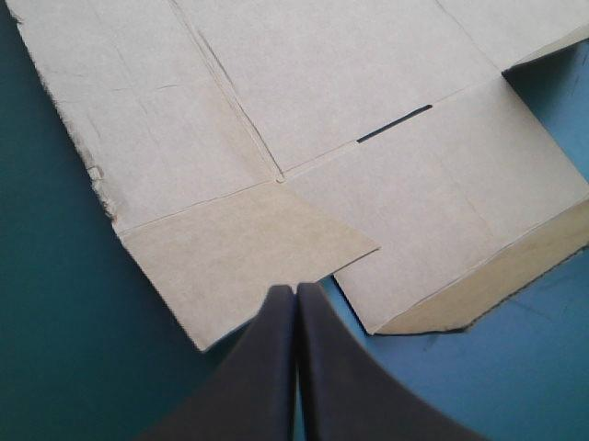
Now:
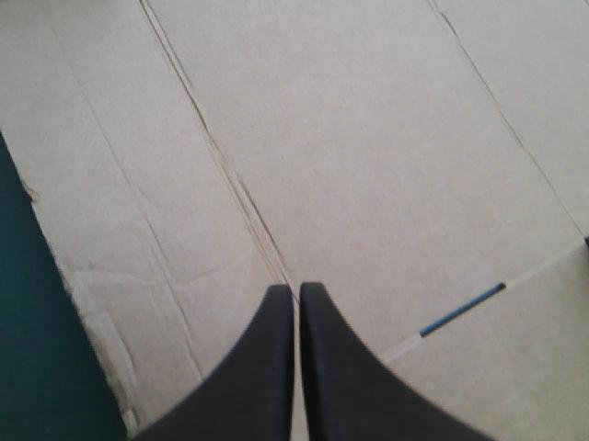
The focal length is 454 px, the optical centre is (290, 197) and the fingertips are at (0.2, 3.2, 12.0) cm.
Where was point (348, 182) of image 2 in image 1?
[293, 34]
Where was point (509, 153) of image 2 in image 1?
[432, 13]
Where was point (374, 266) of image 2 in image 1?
[316, 94]
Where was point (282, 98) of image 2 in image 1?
out of view
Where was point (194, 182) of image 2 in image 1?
[158, 28]
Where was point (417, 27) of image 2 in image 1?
out of view
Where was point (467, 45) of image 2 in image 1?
out of view
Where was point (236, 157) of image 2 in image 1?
[194, 14]
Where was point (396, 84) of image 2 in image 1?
out of view
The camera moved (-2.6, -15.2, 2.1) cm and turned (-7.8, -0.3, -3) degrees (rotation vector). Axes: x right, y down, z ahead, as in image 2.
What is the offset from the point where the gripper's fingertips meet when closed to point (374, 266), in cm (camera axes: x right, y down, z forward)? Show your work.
In image 1: (316, 94)
Lens distortion: small
Without the rotation = (316, 94) rotated by (7.8, 0.3, 3) degrees = (327, 28)
Disparity in y = 28 - 266 = -238 px
Pixels from centre = 28 - 197 = -169 px
Depth = (focal length · move down - pixels from centre · move ahead) / disparity = (454 · (-15.2) - (-169) · 2.1) / (-238) = (-6900.8 - (-354.9)) / (-238) = -6545.9 / (-238) = 27.5 cm
Right of the camera = (x - centre x) · depth / focal length = (374 - 290) · 27.5 / 454 = 5.1 cm
Down from the camera = (y - centre y) · depth / focal length = (266 - 197) · 27.5 / 454 = 4.2 cm
From the fingertips = (right, down, depth) - fingertips = (5.1, 4.2, 27.5) - (0.2, 3.2, 12.0) = (4.9, 1.0, 15.5) cm
Would closing now pinch that exact spot? no
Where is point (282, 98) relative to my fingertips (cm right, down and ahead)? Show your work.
In image 1: out of view, so can't triangulate
Depth ≈ 28.6 cm
Right of the camera = (x - centre x) · depth / focal length = (282 - 290) · 28.6 / 454 = -0.5 cm
Down from the camera = (y - centre y) · depth / focal length = (98 - 197) · 28.6 / 454 = -6.2 cm
From the fingertips = (right, down, depth) - fingertips = (-0.5, -6.2, 28.6) - (0.2, 3.2, 12.0) = (-0.7, -9.4, 16.6) cm
Would closing now pinch that exact spot? no
